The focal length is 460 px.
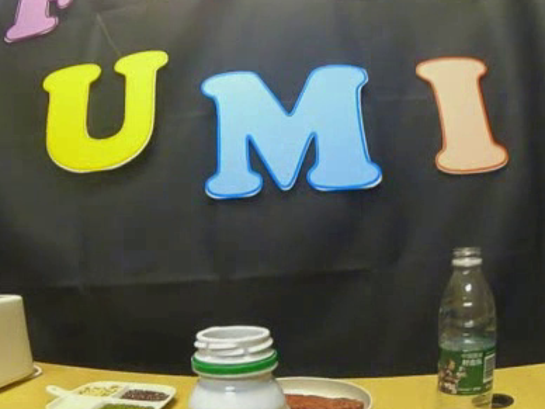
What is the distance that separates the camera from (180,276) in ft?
3.23

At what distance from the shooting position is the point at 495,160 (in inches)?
36.07

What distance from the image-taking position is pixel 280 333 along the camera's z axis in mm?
933

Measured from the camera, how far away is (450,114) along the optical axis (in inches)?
37.47

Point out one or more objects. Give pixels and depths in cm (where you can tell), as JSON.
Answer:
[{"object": "divided white tray", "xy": [113, 401], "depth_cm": 62.4}, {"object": "clear water bottle", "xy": [465, 346]}]

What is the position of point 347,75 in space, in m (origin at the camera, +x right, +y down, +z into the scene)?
(0.166, -0.334, 0.986)

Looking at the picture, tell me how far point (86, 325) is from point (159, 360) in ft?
0.70

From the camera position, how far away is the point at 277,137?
38.93 inches

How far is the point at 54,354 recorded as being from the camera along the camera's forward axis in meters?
1.03

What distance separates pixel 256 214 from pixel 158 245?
238mm

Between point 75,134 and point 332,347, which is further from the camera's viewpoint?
point 75,134

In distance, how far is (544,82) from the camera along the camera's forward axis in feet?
2.99

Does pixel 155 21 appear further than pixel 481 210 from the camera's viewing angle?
Yes

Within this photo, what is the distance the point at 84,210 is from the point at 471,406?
3.172ft

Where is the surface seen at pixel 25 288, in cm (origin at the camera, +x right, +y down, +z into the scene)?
(-65.2, 23.8, 107.5)

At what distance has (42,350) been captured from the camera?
3.398 ft

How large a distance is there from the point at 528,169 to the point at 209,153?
70.8 centimetres
